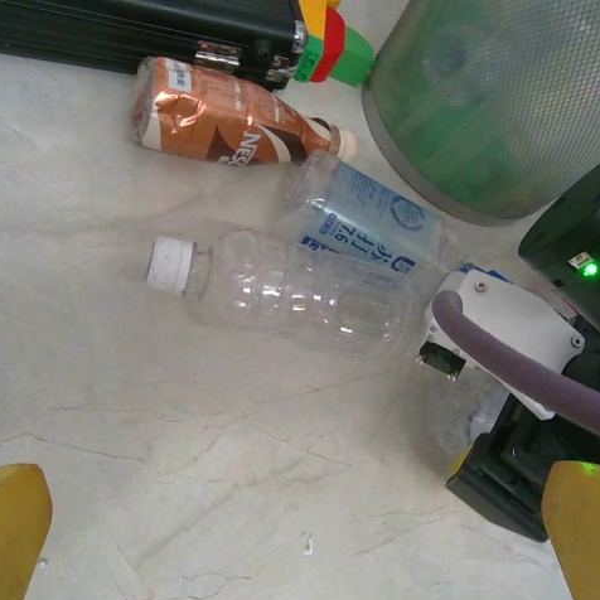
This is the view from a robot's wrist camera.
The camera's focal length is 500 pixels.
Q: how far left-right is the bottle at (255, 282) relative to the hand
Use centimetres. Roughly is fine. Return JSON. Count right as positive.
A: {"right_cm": -2}
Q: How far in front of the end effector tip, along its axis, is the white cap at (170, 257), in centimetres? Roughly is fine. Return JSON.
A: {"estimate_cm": 18}
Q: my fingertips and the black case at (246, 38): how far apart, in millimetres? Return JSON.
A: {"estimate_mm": 333}
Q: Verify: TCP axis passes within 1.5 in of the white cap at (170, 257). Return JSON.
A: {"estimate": false}
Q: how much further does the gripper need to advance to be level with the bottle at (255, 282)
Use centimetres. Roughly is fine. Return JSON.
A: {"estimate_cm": 18}
